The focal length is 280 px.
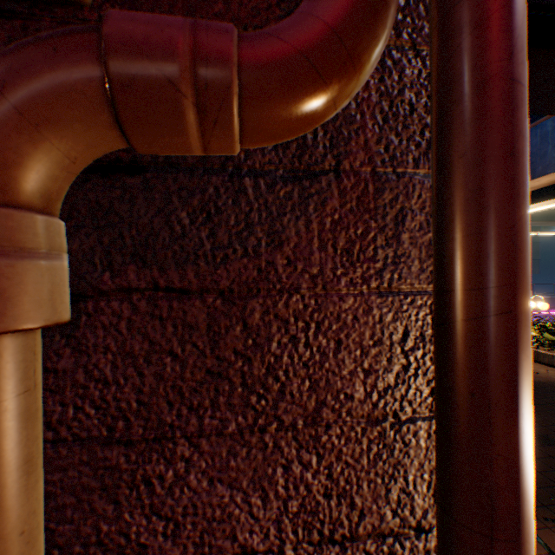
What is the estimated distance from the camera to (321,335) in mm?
880

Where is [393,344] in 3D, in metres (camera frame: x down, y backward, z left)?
(0.22, -0.91, -0.38)

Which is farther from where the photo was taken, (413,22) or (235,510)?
(413,22)

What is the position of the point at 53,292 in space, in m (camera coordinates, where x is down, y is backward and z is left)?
(0.03, -0.58, 0.47)

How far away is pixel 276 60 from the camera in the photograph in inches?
21.3

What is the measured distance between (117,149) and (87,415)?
0.74 meters

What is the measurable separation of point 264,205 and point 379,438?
833 millimetres

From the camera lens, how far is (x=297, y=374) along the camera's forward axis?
871 millimetres

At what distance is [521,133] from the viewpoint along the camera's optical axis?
587 millimetres

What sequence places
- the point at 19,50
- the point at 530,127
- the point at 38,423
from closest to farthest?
the point at 19,50, the point at 38,423, the point at 530,127

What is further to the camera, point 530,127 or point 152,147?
point 530,127

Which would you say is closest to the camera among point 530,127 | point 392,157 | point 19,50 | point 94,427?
point 19,50

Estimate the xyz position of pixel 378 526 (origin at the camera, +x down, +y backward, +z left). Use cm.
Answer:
(81, -90, -33)

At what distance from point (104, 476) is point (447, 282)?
3.52 feet

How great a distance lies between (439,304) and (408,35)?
2.95ft

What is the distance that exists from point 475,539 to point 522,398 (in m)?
0.33

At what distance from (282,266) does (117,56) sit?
1.96ft

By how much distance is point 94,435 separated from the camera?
80 centimetres

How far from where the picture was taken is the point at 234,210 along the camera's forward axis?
851 millimetres

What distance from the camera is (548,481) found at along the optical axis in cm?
412

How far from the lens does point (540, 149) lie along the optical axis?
35.1 ft

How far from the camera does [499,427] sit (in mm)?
583
